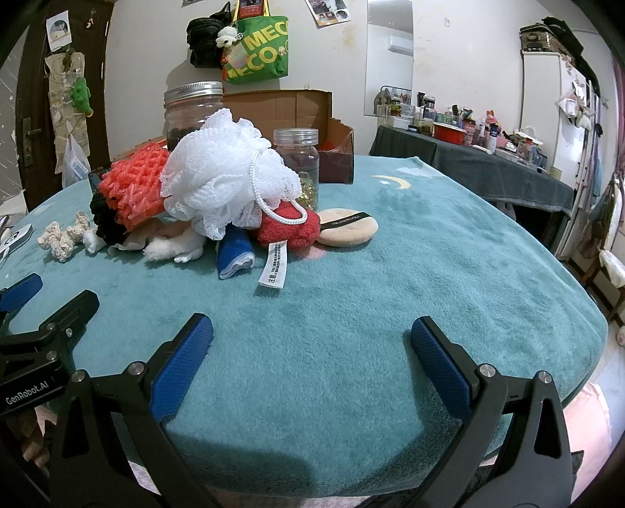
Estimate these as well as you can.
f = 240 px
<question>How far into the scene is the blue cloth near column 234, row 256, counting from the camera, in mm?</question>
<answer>Its depth is about 141 millimetres.</answer>
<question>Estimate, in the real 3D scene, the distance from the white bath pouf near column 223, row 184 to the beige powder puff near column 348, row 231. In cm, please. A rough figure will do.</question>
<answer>About 9 centimetres apart.</answer>
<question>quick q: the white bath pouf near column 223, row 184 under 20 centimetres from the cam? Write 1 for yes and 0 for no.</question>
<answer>1</answer>
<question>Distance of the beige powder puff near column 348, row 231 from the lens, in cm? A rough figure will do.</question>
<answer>About 17 centimetres.</answer>
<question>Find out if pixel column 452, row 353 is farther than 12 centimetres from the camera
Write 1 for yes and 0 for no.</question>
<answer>0</answer>
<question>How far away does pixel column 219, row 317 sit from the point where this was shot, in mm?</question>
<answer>Roughly 116 millimetres.</answer>
